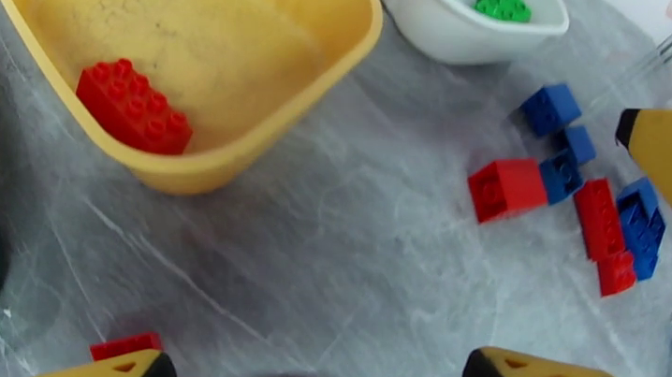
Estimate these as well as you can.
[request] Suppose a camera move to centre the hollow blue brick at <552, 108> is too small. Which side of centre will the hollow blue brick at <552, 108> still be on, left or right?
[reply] Right.
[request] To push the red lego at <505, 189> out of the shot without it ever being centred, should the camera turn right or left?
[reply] Left.
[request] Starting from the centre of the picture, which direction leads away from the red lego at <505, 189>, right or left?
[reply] Left.
